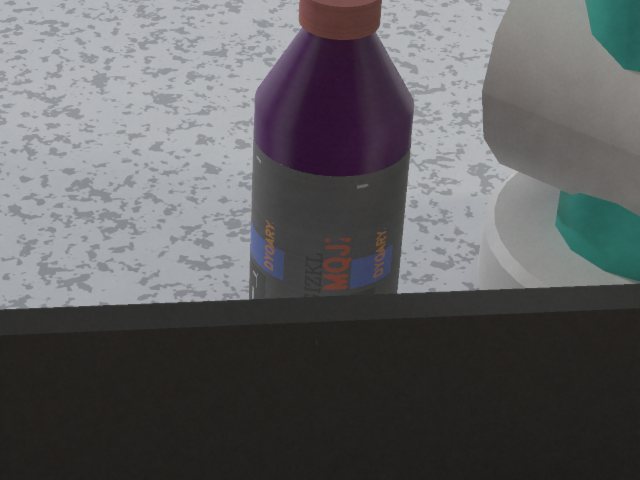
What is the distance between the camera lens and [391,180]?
605mm

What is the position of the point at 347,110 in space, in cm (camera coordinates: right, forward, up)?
(1.0, 58.4, 4.7)

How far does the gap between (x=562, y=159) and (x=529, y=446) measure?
0.229 meters

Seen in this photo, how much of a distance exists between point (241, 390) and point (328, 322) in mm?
28

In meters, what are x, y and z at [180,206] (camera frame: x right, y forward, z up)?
(-0.064, 0.737, 0.015)

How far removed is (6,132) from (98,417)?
0.413 meters

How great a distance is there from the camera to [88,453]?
400 millimetres

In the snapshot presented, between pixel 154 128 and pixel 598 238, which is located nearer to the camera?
pixel 598 238

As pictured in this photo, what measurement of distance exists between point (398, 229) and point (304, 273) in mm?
41

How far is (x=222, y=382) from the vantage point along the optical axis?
0.393 m

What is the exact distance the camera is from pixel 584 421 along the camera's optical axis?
1.365 feet

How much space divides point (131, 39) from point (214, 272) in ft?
0.728

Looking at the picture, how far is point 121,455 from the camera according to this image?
1.318ft

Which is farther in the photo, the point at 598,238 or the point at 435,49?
the point at 435,49

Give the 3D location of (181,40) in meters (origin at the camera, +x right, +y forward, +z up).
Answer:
(-0.075, 0.873, 0.108)

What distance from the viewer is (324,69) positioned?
0.583 metres

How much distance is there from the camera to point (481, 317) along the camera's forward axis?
1.287 feet

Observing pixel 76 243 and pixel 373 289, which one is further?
pixel 76 243

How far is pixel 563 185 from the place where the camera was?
648mm

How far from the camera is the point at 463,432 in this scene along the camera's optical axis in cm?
41.3

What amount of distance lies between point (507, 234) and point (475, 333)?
10.87 inches

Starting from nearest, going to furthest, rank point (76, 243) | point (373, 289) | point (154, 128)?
point (373, 289) → point (76, 243) → point (154, 128)

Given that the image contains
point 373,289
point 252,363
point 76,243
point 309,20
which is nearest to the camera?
point 252,363
